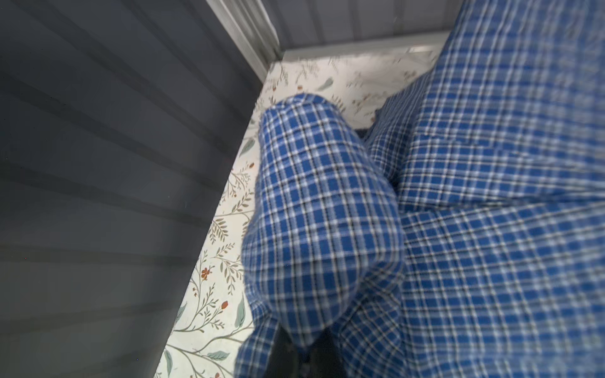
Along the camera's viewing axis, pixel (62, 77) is 17.7 cm out.
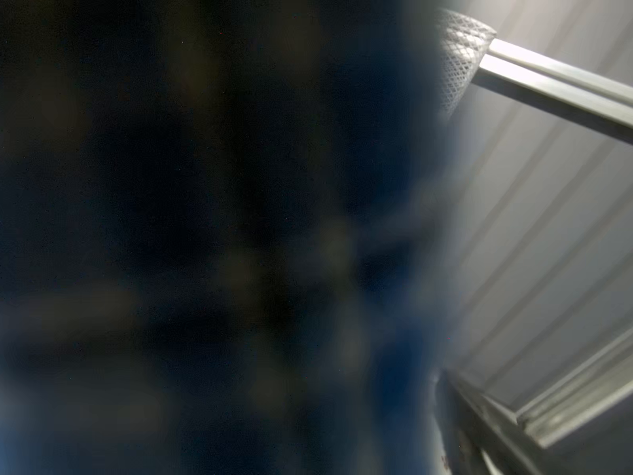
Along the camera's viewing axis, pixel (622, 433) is 39.1 cm out.
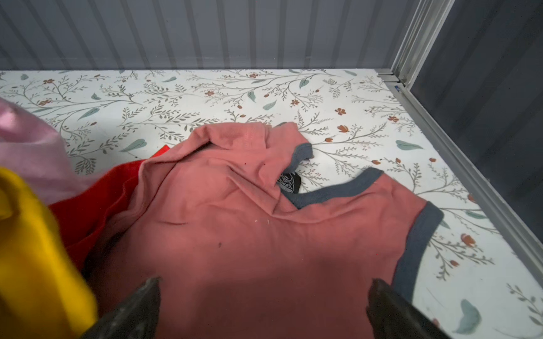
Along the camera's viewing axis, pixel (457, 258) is 18.2 cm out.
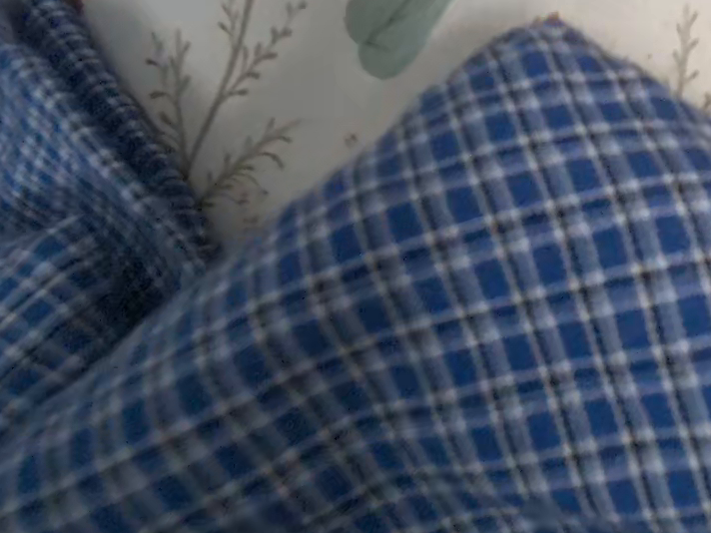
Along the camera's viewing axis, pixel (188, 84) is 17.7 cm out.
